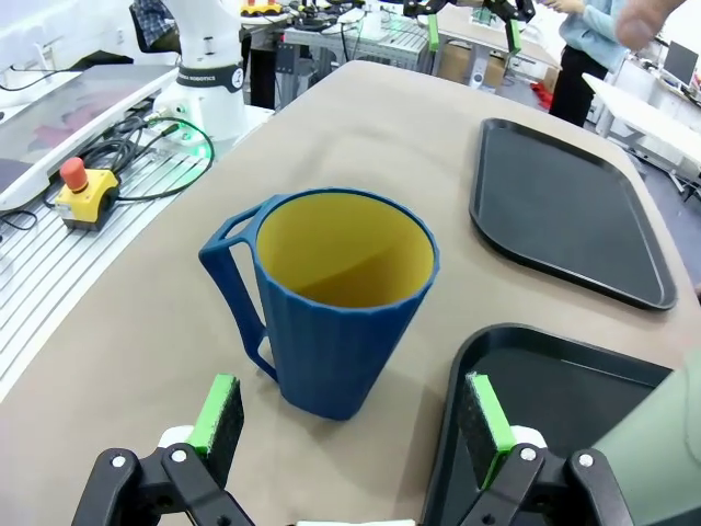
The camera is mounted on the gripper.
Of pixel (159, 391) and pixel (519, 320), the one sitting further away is pixel (519, 320).
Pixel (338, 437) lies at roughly 8.6 inches from the camera.
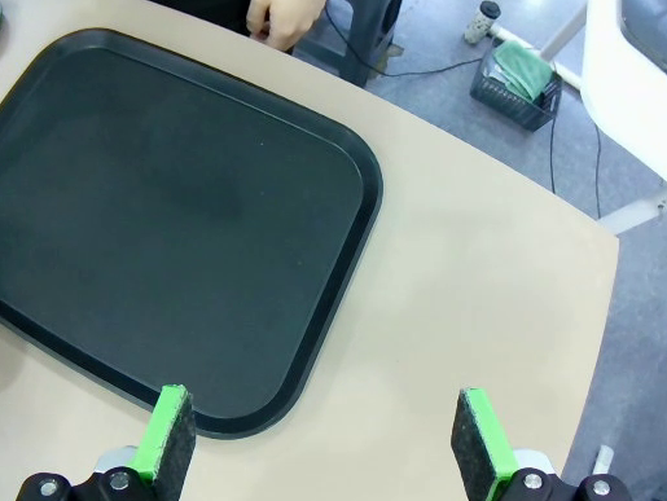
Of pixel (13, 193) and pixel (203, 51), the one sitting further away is pixel (203, 51).
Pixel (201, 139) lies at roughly 14.4 inches from the camera.
